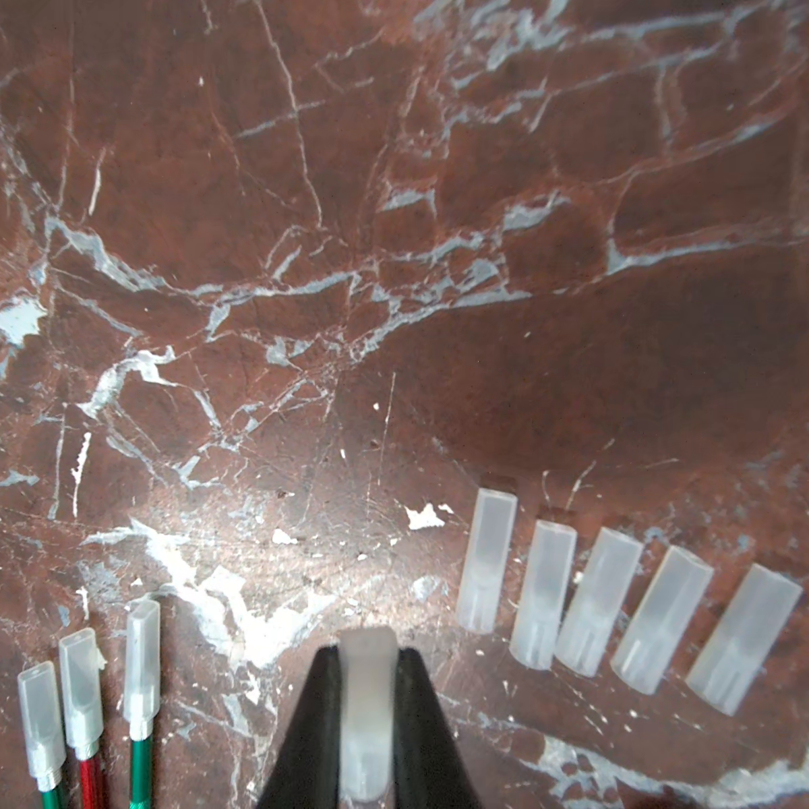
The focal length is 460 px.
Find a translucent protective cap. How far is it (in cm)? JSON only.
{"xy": [614, 560], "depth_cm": 13.5}
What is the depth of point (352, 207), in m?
0.14
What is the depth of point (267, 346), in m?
0.15
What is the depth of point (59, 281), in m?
0.16
